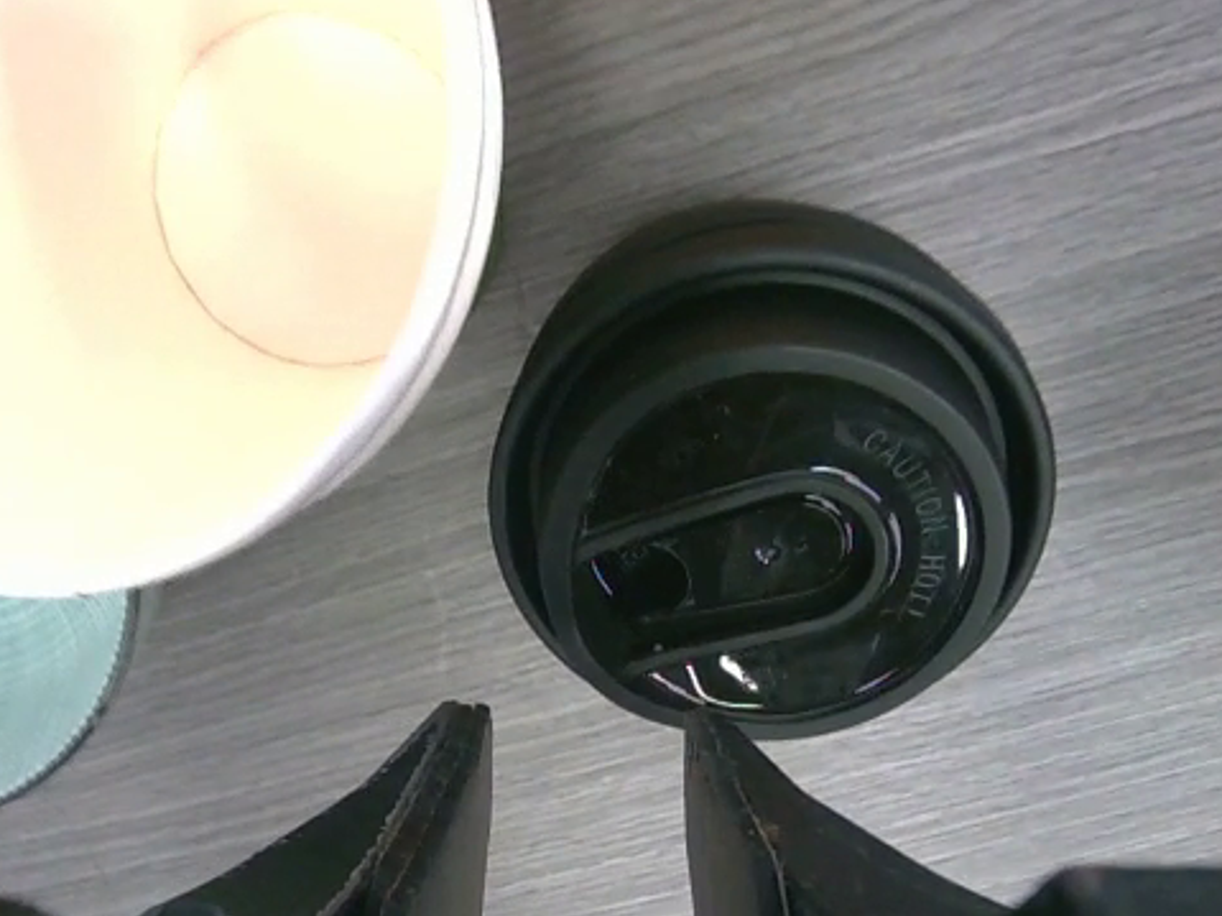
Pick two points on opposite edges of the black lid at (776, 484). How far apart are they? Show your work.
Real span ~ 8.4 cm
Opposite edges: (559, 303), (973, 648)
Span in the image = sqrt((973 - 559)**2 + (648 - 303)**2) = 539 px
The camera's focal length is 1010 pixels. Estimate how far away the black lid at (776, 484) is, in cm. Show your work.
Depth = focal length * real span / span in the image = 1010 * 8.4 / 539 = 15.7 cm
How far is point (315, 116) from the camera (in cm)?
18.0
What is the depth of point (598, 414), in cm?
14.4
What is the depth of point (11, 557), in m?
0.095
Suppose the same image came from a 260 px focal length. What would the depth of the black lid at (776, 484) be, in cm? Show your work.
Depth = focal length * real span / span in the image = 260 * 8.4 / 539 = 4.1 cm
